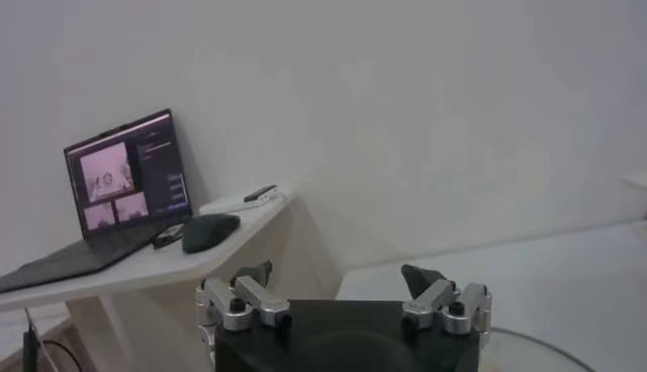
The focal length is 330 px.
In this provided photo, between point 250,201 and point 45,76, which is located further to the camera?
point 45,76

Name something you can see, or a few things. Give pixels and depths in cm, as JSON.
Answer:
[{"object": "laptop", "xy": [126, 180], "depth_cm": 81.2}]

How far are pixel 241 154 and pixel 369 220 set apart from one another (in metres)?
0.319

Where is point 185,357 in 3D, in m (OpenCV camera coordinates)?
(-0.395, 0.479, 0.932)

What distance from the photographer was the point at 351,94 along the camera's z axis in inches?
25.73

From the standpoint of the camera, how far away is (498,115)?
0.595m

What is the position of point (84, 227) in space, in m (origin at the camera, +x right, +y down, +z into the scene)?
(-0.633, 0.106, 0.865)

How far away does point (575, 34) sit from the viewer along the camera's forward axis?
1.774 ft

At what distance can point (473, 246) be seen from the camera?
655 millimetres

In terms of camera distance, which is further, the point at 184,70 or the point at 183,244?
the point at 184,70

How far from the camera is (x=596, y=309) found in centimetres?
41.9

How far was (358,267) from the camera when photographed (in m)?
0.731

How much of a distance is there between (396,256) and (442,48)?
414 mm

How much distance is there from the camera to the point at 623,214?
58.0 centimetres

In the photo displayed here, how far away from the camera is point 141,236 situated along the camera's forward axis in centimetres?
66.6

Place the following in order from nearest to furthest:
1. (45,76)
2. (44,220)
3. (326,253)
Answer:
1. (326,253)
2. (45,76)
3. (44,220)

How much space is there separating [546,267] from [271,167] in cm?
54.3

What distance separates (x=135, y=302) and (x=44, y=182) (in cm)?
42.0
